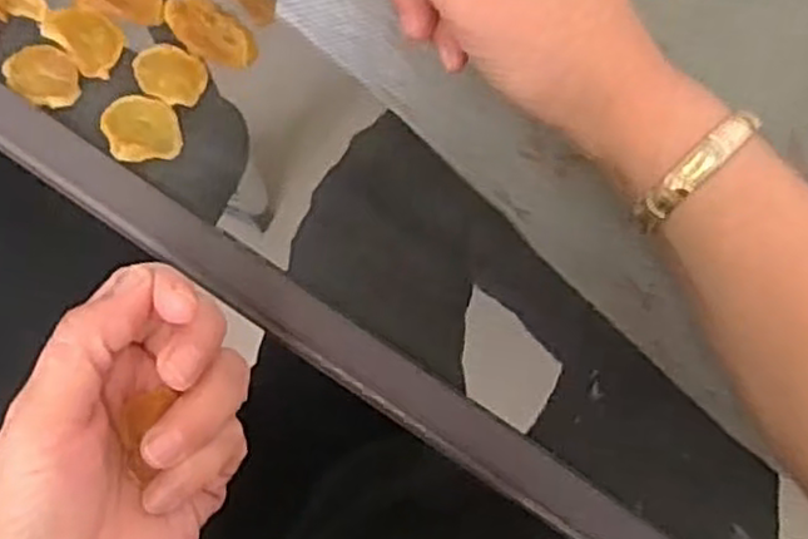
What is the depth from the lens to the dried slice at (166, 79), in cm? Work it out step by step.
Edge pixels: (133, 75), (208, 75)
Physical span across the view ~ 3.0 cm
Apparent span = 208 - 133 = 75 px
Focal length ~ 860 px
Distance = focal length * physical span / apparent span = 860 * 3.0 / 75 = 34.4 cm
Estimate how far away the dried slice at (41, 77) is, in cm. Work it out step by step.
Edge pixels: (1, 74), (79, 74)
Physical span across the view ~ 3.1 cm
Apparent span = 79 - 1 = 78 px
Distance = focal length * physical span / apparent span = 860 * 3.1 / 78 = 34.2 cm
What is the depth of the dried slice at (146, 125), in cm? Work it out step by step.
Edge pixels: (100, 128), (180, 128)
Physical span across the view ~ 3.2 cm
Apparent span = 180 - 100 = 80 px
Distance = focal length * physical span / apparent span = 860 * 3.2 / 80 = 34.4 cm
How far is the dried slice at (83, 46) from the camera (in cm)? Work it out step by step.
Edge pixels: (50, 12), (110, 73)
Physical span across the view ~ 3.4 cm
Apparent span = sqrt((110 - 50)**2 + (73 - 12)**2) = 86 px
Distance = focal length * physical span / apparent span = 860 * 3.4 / 86 = 34.0 cm
